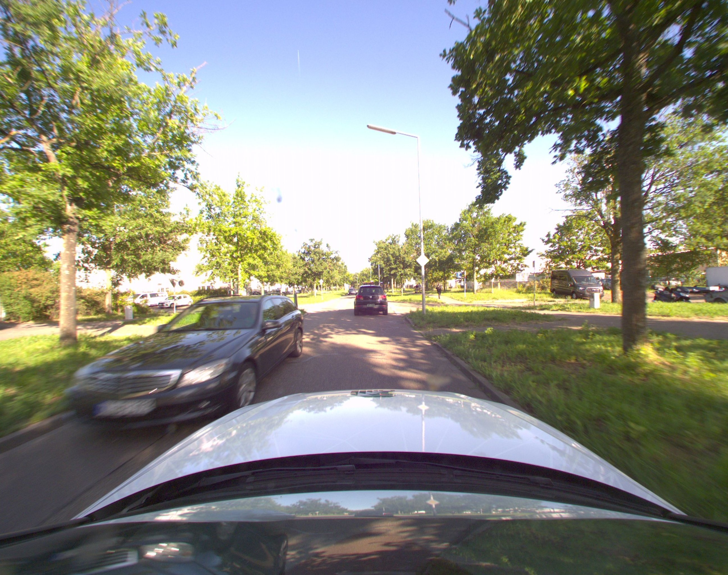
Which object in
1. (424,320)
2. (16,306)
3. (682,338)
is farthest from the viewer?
(16,306)

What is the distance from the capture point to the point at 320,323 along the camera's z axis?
1188 cm

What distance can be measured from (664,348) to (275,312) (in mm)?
7181

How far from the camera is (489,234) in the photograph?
29546 millimetres

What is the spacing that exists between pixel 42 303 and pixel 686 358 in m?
24.6

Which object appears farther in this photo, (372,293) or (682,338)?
(372,293)

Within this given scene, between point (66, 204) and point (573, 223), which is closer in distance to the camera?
point (66, 204)

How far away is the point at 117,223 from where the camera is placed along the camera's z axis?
25.7 feet

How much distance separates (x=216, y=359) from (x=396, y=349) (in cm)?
411

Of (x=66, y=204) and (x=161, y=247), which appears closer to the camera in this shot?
(x=66, y=204)

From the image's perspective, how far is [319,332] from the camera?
9420mm

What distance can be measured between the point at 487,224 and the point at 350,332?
24.8m

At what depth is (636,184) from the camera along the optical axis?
13.8 ft

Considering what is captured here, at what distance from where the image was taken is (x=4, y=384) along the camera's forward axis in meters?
4.24

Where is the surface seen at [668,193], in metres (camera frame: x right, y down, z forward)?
(11.35, -3.44, 10.32)

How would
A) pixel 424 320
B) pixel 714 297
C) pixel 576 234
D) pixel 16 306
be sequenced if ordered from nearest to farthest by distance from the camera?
pixel 424 320 → pixel 714 297 → pixel 16 306 → pixel 576 234

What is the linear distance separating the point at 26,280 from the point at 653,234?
1192 inches

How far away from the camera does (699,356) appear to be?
13.4ft

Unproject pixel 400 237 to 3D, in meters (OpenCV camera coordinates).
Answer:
(5.19, -8.02, 45.24)

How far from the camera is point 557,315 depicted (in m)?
10.2

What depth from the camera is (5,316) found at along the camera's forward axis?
14.9 m

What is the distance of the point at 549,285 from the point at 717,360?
31.2 metres

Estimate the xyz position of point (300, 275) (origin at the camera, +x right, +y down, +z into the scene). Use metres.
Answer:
(-10.21, -1.61, 40.85)
